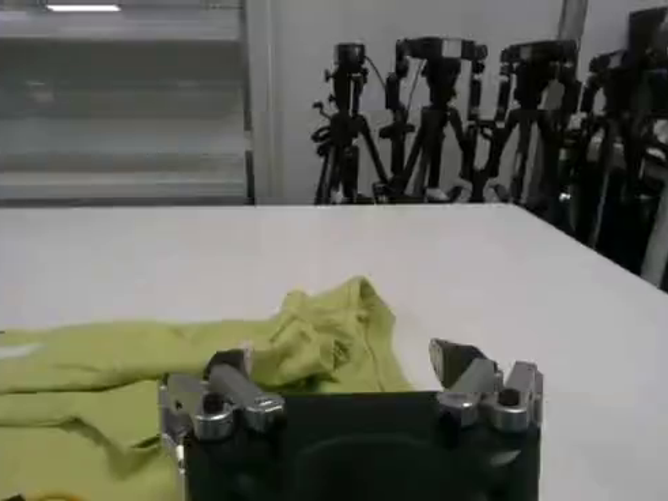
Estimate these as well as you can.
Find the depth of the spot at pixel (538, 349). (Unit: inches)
13.3 inches.
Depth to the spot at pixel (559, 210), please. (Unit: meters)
1.205 meters.
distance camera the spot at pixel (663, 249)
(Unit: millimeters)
1295 millimeters.
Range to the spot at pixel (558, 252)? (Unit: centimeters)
53.4 centimeters.
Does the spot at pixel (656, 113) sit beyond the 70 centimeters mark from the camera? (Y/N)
Y.
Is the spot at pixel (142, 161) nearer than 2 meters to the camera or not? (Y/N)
Y.
